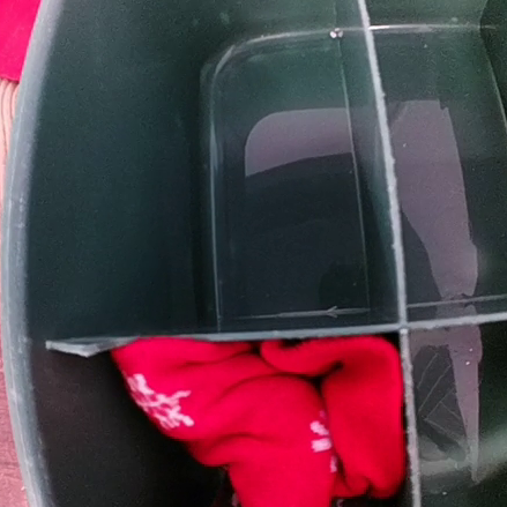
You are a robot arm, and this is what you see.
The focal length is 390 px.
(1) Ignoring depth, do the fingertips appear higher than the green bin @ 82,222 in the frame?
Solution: no
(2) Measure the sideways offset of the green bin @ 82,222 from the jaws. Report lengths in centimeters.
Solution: left: 4.1
